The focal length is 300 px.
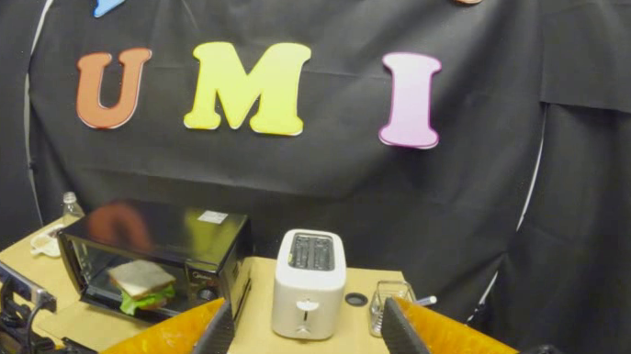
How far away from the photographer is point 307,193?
758 millimetres

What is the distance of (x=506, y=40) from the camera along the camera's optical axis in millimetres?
675

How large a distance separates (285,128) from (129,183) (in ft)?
1.67

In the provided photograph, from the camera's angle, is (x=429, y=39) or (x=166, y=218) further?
(x=429, y=39)

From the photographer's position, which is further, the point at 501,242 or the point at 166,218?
the point at 501,242

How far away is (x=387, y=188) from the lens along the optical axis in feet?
2.48

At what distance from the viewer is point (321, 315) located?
1.434 ft

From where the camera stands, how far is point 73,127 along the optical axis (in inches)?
28.28

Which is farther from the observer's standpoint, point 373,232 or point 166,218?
point 373,232

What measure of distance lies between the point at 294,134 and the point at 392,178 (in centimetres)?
28.4

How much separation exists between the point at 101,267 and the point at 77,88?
0.69 meters

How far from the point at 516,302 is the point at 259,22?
1.20 m

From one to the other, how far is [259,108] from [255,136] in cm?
8.3

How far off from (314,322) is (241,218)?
0.870ft

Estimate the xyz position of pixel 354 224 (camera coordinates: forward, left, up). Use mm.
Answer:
(772, -107, -143)

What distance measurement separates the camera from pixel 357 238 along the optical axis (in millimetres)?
780

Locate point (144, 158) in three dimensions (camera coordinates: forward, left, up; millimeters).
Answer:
(750, 493, 67)

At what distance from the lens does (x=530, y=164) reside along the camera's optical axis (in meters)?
0.73

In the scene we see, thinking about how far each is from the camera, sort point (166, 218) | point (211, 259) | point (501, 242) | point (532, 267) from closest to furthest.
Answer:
point (211, 259)
point (166, 218)
point (532, 267)
point (501, 242)

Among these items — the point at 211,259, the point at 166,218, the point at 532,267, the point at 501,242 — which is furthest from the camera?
the point at 501,242

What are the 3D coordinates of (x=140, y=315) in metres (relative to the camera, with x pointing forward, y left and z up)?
(0.393, 0.304, -0.274)

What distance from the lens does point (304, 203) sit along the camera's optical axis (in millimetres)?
762

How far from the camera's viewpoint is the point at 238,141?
0.74 meters
